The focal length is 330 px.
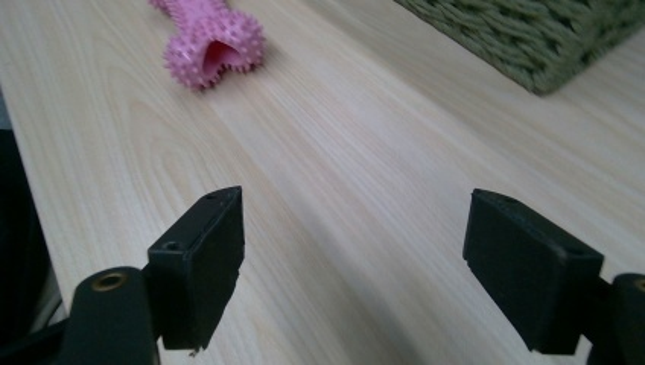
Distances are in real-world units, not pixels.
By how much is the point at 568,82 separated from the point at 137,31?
27.4 centimetres

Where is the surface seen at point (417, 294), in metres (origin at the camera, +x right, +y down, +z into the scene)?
(0.038, 0.045, 0.132)

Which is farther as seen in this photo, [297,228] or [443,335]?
[297,228]

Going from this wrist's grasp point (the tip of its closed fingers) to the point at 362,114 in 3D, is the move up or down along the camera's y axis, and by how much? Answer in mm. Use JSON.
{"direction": "up", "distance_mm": 42}

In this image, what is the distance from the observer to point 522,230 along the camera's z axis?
7.4 centimetres

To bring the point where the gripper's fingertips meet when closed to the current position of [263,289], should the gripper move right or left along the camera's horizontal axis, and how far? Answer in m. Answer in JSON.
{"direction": "left", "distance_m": 0.033}

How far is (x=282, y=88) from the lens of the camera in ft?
0.631

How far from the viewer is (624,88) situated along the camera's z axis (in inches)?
6.45

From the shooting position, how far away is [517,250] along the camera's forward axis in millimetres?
75

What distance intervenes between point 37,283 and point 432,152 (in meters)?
0.289

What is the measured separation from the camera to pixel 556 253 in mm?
65

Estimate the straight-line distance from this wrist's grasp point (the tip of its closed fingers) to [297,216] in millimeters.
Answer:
47

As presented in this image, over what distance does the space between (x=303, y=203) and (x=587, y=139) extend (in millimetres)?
137

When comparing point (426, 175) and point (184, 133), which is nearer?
point (426, 175)

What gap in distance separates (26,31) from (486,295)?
1.165ft

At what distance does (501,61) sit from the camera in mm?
174

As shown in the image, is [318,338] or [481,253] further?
[318,338]

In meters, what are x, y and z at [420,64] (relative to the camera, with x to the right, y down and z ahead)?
(0.056, -0.067, 0.188)

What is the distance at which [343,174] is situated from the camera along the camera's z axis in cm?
16.1

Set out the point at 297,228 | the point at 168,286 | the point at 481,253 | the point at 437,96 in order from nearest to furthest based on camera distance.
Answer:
1. the point at 168,286
2. the point at 481,253
3. the point at 297,228
4. the point at 437,96

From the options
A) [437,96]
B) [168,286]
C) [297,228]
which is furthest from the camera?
[437,96]

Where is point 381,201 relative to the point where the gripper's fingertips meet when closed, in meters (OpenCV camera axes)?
(0.018, 0.002, 0.040)

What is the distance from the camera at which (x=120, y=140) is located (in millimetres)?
190

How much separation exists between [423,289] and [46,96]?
10.11 inches

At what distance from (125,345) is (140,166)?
0.502 ft

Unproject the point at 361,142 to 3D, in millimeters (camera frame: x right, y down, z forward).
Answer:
(20, -20, 169)

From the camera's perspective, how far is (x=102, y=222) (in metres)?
0.166
